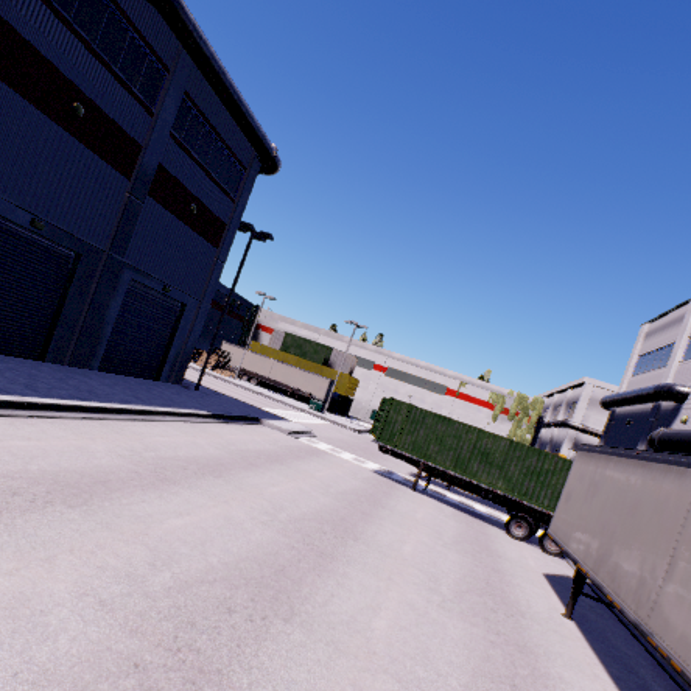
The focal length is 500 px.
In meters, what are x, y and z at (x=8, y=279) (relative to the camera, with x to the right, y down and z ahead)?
(-11.58, -2.25, 16.34)

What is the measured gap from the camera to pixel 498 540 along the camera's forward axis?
58.7 ft

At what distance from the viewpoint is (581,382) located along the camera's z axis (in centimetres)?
6965

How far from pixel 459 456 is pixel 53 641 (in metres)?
18.9

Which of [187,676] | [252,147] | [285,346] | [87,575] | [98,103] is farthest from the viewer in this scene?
[285,346]

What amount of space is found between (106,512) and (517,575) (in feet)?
36.8

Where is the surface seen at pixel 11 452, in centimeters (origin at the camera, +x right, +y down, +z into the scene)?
(-612, 195, 851)

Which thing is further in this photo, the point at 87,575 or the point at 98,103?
the point at 98,103

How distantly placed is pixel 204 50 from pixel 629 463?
67.2 feet

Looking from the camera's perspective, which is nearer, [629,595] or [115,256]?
[629,595]

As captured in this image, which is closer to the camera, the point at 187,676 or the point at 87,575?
the point at 187,676

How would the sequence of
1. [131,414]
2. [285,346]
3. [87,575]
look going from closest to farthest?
[87,575] < [131,414] < [285,346]

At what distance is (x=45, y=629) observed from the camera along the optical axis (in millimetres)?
4360

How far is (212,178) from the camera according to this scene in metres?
25.4

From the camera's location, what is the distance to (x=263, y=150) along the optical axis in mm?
26988

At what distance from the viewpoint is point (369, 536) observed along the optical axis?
12028mm

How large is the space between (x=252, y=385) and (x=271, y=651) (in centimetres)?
5228

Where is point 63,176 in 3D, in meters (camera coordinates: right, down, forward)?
(-9.85, -5.83, 16.96)

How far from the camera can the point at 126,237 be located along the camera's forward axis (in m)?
20.4

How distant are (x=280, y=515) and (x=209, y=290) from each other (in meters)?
19.3

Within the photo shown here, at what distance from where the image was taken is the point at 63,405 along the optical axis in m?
12.5

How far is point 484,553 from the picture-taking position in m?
15.0

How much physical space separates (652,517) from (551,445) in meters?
74.6
